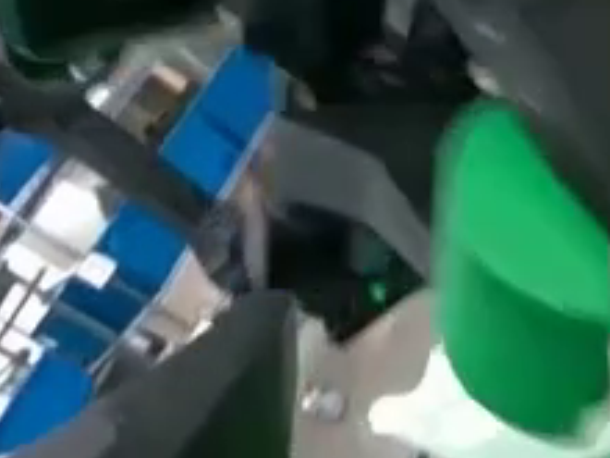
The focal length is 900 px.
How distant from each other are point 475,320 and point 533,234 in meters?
0.01

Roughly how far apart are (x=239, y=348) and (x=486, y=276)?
0.04m

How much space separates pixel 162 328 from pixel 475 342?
2.83m

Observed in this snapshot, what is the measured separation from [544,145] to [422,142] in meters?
0.06

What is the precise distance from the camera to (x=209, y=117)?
3.24 metres

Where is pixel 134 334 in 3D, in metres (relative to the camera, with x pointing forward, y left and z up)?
(2.854, 0.515, -0.318)

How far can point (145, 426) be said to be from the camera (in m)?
0.07

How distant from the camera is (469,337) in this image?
0.12 m

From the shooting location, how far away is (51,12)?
16.6cm

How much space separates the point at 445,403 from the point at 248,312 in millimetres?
334

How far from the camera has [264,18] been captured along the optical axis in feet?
0.59

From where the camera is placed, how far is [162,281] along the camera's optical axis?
2.96 meters

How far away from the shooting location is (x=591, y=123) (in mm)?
106

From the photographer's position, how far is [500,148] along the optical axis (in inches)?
4.52

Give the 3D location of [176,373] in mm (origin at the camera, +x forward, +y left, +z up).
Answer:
(83, 11, -13)

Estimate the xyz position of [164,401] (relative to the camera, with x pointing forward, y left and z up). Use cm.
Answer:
(7.7, 1.1, -1.4)

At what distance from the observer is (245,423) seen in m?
0.08
